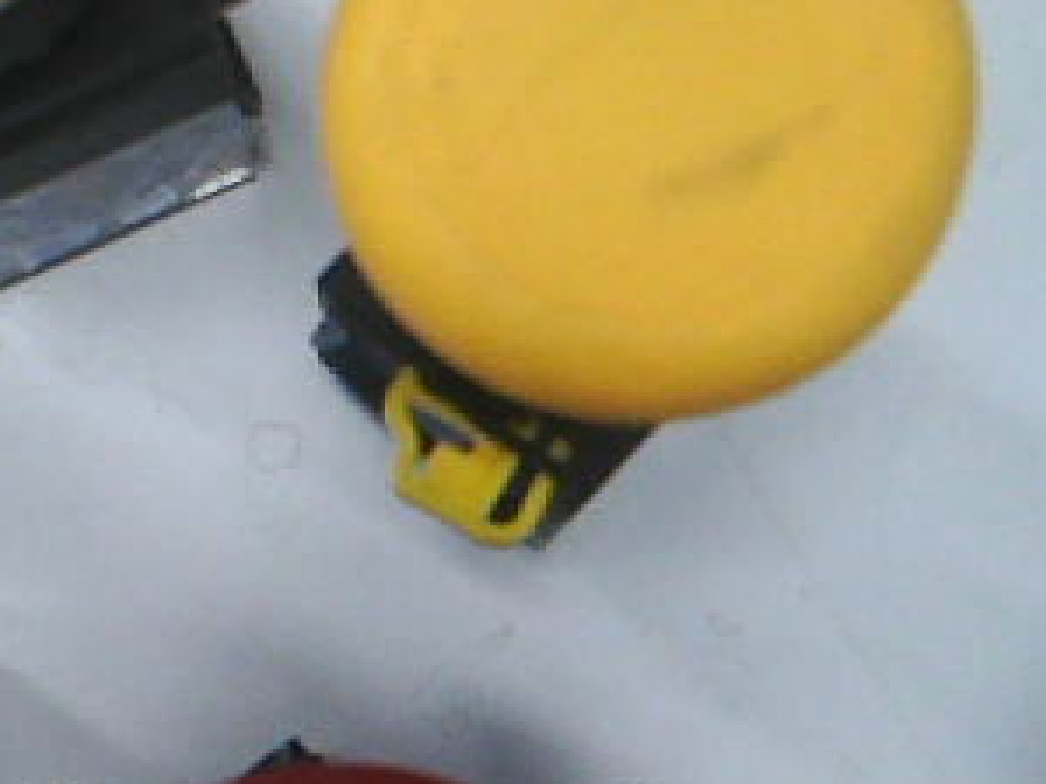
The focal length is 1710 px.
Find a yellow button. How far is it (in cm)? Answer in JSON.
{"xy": [652, 92], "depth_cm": 10.0}
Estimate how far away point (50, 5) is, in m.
0.133
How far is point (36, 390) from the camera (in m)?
0.175
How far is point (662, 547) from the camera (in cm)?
17.2
